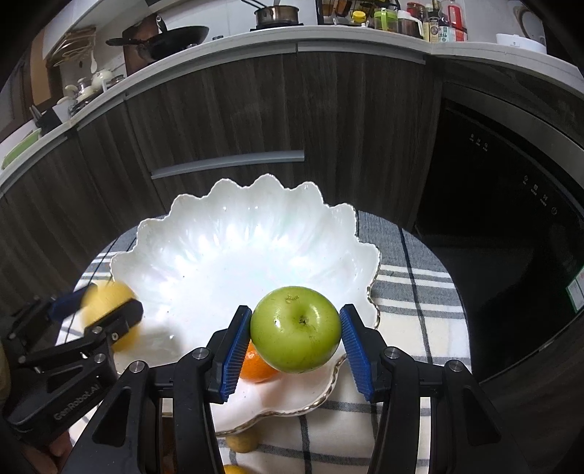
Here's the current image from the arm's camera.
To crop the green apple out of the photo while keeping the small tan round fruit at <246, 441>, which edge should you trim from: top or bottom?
Top
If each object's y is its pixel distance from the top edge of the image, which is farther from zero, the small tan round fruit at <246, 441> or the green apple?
The small tan round fruit
